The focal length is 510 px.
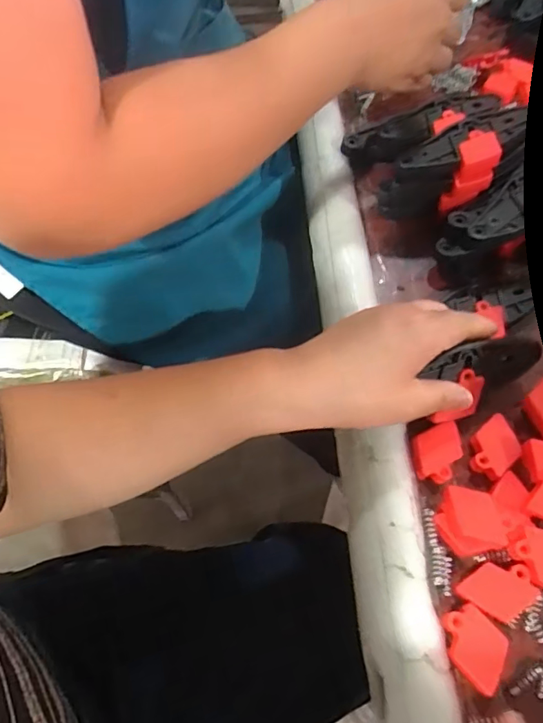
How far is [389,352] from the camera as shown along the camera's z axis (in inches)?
11.28

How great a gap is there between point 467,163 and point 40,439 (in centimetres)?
35.6

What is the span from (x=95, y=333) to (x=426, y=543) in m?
0.31

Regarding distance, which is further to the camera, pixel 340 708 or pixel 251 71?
pixel 340 708

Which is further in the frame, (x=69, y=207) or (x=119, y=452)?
(x=119, y=452)

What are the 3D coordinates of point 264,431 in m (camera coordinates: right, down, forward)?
(-0.004, 0.041, 0.293)

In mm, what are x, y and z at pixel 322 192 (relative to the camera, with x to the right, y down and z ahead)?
(45, -150, 449)

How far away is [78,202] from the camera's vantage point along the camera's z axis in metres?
0.26

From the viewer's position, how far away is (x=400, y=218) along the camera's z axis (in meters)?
0.43

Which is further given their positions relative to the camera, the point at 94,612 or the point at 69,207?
the point at 94,612

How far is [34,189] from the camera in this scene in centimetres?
24.6

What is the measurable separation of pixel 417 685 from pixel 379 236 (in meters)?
0.33

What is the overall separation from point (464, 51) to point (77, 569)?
0.65 meters

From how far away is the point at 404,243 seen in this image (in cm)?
42.6

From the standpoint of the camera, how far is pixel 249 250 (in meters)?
0.46

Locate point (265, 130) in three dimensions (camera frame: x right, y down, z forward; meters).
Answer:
(-0.004, -0.144, 0.314)

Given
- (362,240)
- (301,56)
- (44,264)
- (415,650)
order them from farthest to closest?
(362,240), (44,264), (301,56), (415,650)

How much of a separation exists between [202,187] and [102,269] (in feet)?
0.44

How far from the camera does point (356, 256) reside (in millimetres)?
417

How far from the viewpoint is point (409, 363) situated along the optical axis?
29.1cm

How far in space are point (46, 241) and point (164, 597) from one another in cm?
31.4

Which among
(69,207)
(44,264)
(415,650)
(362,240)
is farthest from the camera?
(362,240)

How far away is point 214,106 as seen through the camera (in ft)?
0.89
